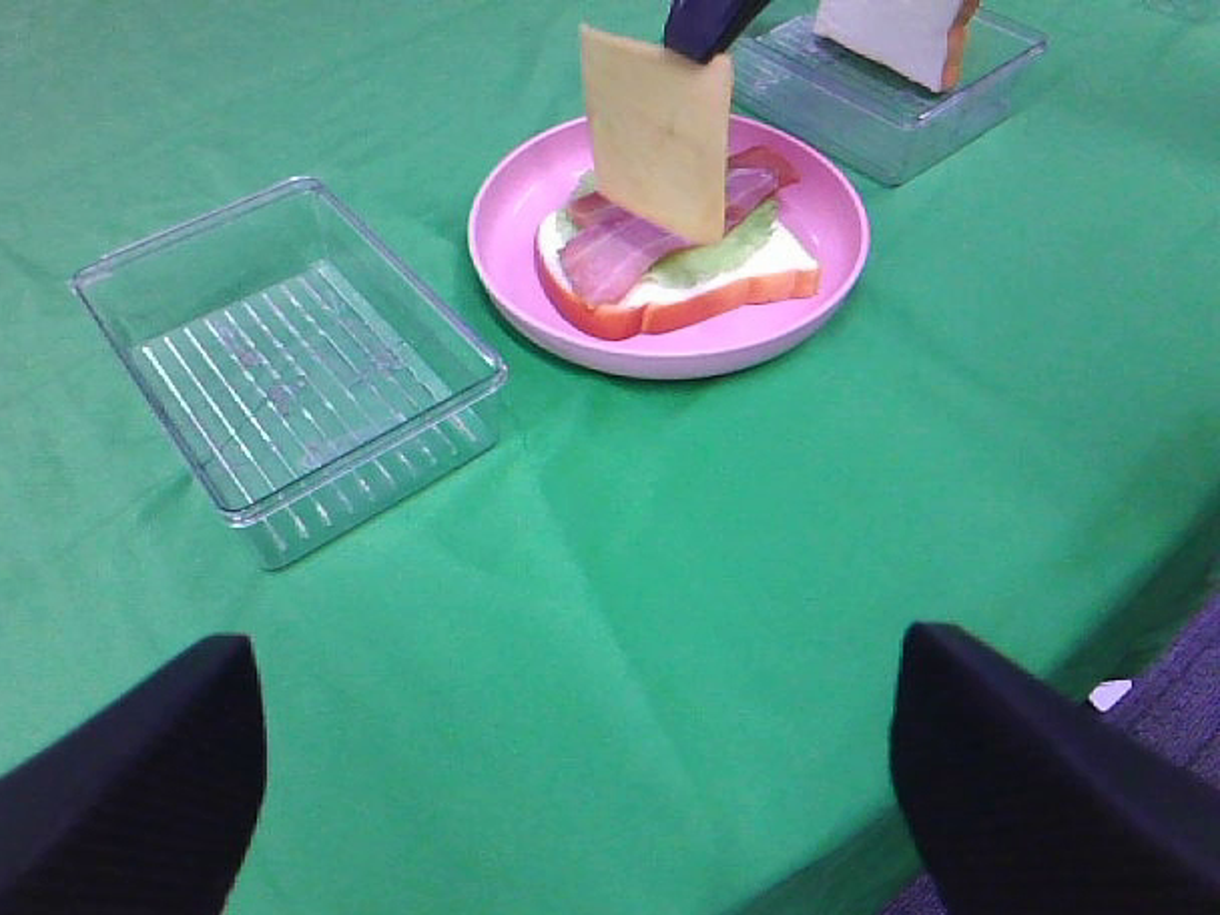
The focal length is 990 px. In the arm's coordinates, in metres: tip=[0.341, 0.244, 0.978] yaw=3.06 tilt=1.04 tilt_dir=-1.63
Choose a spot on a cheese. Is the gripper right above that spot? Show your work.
Cheese: pixel (655, 105)
Going straight down, the gripper lands: below the picture
Offset right in the picture ≈ 0.036 m
Offset up in the picture ≈ 0.357 m
Picture right, in the arm's axes = (cos(yaw), sin(yaw)) = (cos(3.06), sin(3.06)) = (-0.997, 0.082)
Picture up, in the arm's axes = (-sin(yaw), cos(yaw)) = (-0.082, -0.997)
Move = offset right · picture right + offset up · picture up = 0.036 · (-0.997, 0.082) + 0.357 · (-0.082, -0.997) = (-0.065, -0.353) m
Goal = tip + move = (0.341, 0.244) + (-0.065, -0.353) = (0.276, -0.109) m
Distance to move = √((-0.065)² + (-0.353)²) = 0.359 m
Lined up (within 0.02 m)? 0.359 ≥ 0.02, so no
